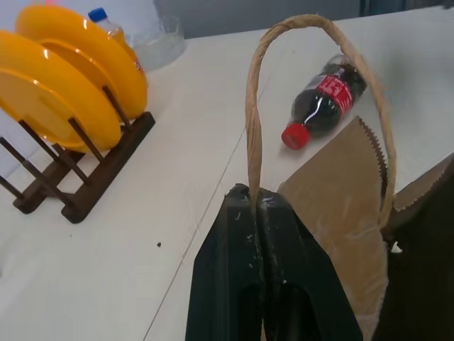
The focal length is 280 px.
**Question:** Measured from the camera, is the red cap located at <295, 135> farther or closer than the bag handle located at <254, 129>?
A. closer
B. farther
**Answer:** B.

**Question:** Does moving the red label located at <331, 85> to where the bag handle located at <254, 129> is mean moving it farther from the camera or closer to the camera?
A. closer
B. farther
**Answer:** A.

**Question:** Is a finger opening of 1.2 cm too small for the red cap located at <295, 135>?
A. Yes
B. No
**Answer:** A.

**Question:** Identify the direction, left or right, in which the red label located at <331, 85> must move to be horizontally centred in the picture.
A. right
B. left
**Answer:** B.

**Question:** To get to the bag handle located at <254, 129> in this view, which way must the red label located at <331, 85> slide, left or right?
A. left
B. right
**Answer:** A.

